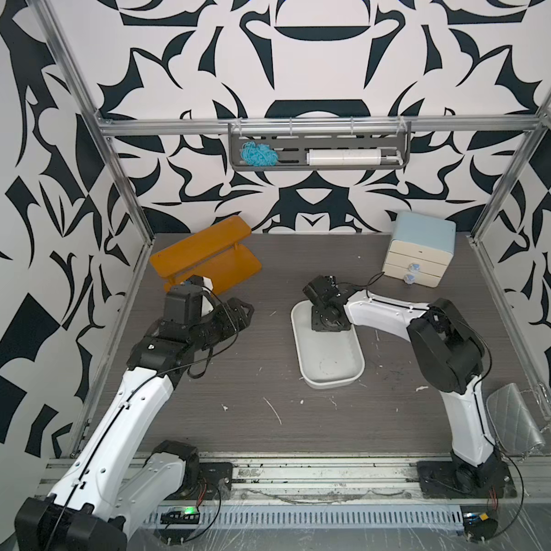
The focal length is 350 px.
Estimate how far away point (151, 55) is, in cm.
82.2
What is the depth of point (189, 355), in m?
0.573
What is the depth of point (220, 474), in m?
0.753
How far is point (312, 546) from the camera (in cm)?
68.3
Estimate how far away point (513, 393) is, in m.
0.794
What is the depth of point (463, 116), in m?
0.953
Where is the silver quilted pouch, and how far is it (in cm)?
(515, 430), 76.3 cm
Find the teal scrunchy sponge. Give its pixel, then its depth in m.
(254, 154), 0.923 m
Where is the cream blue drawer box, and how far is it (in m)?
(421, 250), 0.987 m
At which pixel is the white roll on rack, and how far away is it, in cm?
(314, 157), 91.3 cm
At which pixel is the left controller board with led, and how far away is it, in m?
(182, 515), 0.732 m
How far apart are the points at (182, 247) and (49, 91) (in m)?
0.459
